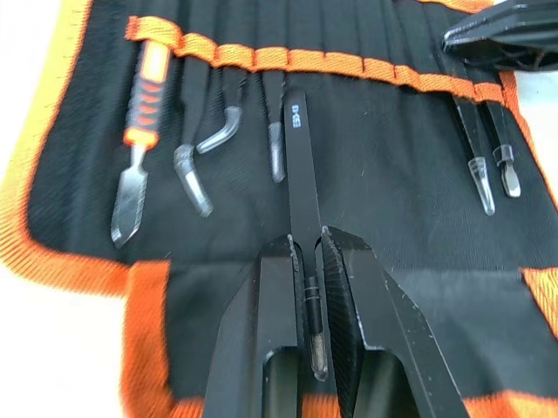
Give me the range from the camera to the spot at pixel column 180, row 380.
Maybe 9.3 centimeters.
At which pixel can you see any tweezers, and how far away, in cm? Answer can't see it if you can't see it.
column 301, row 166, 11.3 centimeters
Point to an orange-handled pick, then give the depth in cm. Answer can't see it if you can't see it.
column 140, row 140, 11.1 centimeters
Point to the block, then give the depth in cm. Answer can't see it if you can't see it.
can't see it
